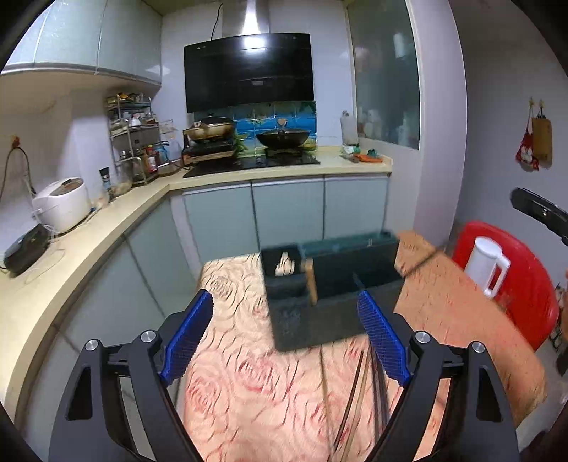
<question>Pick the farther one: pixel column 141, row 317 or pixel column 146, row 273.</question>
<answer>pixel column 146, row 273</answer>
<question>Please tell me whether pixel column 242, row 136 or pixel column 238, row 338 is farther from the camera.</question>
<answer>pixel column 242, row 136</answer>
<question>Compare pixel column 216, row 286 with pixel column 214, row 323: which one is closer to the camera?</question>
<answer>pixel column 214, row 323</answer>
<question>What distance separates pixel column 146, row 273 from pixel column 214, row 323 in mm? Just the number.</question>
<answer>552</answer>
<question>Depth reading at pixel column 235, row 306 in mm? Just the number.</question>
<answer>422</answer>
